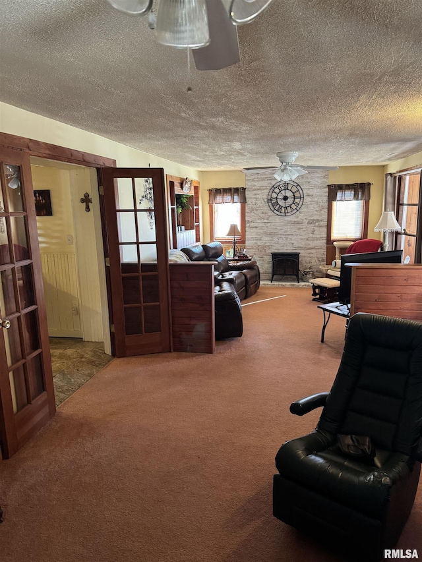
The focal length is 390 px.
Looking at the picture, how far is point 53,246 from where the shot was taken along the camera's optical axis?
4922 millimetres

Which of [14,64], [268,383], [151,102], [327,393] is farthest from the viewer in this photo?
[268,383]

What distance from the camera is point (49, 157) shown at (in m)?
3.29

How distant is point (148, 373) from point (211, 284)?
1.19m

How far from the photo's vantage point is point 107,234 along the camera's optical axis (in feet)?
13.7

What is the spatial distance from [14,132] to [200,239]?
6189 millimetres

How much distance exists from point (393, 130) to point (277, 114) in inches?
63.8

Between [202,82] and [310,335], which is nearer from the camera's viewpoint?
[202,82]

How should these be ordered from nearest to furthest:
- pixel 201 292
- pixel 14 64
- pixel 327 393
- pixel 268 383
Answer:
pixel 14 64 < pixel 327 393 < pixel 268 383 < pixel 201 292

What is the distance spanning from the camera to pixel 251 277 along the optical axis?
23.6ft

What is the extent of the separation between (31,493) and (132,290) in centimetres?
234

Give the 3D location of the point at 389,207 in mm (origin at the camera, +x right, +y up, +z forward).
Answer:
(3392, 1405, 7402)

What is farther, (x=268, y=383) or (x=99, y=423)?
(x=268, y=383)

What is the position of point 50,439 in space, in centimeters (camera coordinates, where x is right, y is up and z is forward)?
(-120, -119, 291)

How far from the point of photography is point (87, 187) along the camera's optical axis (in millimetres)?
4527

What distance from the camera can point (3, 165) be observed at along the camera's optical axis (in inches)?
105

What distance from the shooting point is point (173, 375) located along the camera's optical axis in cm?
395

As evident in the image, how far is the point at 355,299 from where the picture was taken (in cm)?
433

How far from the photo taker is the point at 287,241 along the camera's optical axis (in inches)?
342

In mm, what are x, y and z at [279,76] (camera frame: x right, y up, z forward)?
(412, 1222, 2326)

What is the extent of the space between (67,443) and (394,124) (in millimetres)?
4074

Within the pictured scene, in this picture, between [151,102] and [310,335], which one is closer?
[151,102]

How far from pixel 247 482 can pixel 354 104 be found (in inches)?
111
